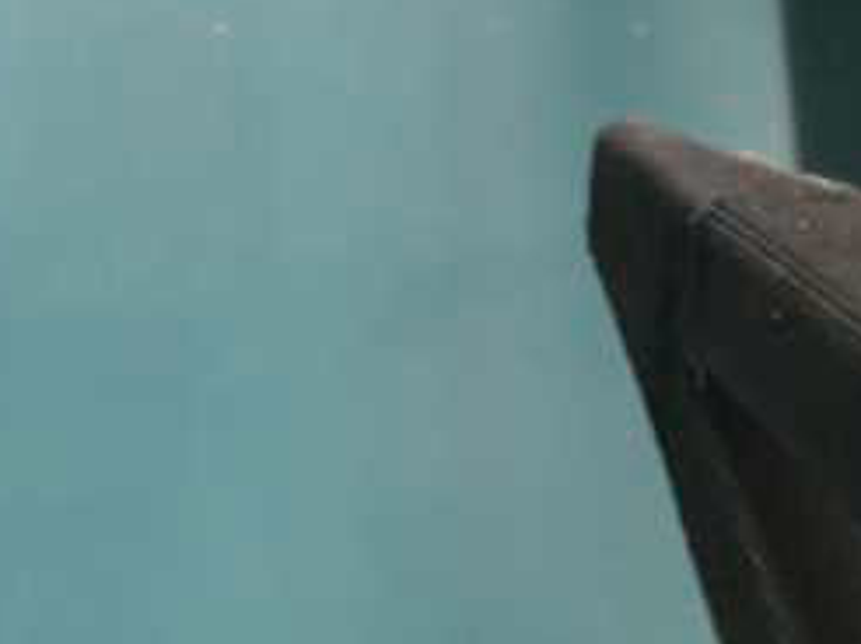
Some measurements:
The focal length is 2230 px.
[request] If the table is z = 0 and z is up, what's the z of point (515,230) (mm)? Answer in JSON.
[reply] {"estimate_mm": 0}
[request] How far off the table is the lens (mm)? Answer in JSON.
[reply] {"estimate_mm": 240}
